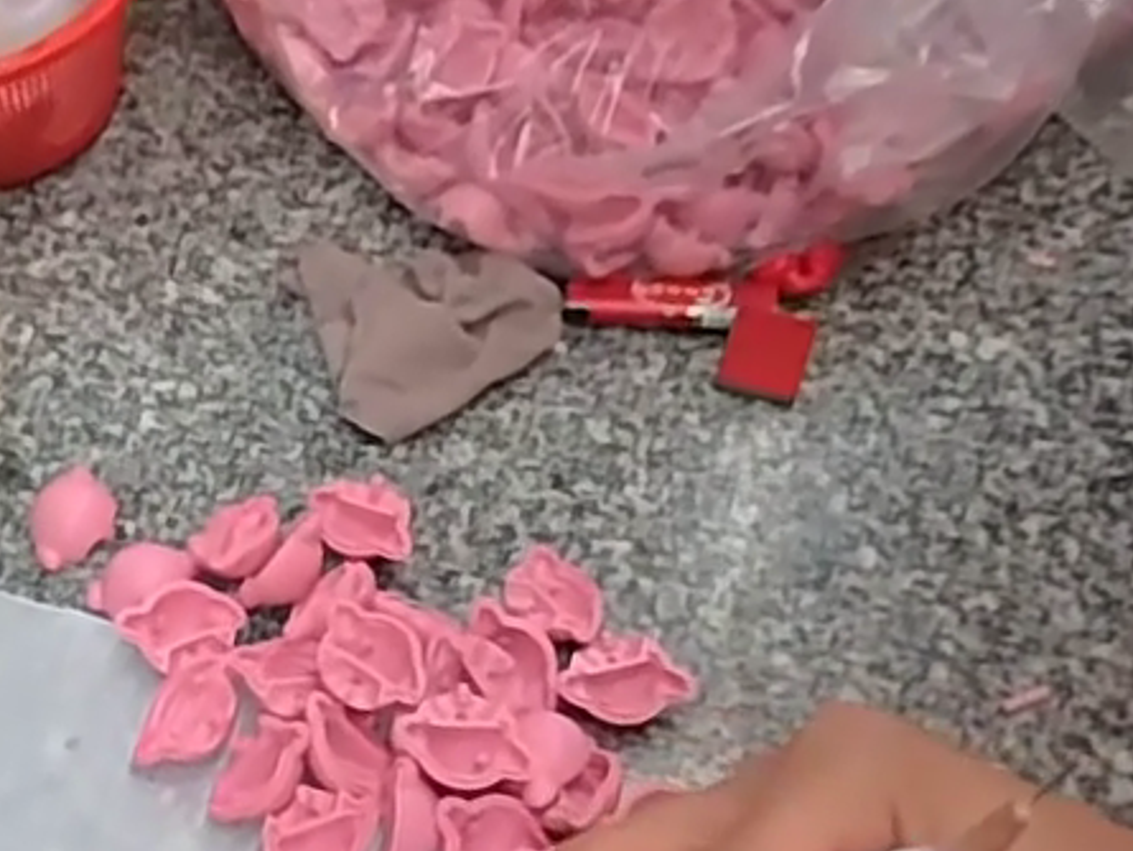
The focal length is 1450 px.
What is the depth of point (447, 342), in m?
0.497
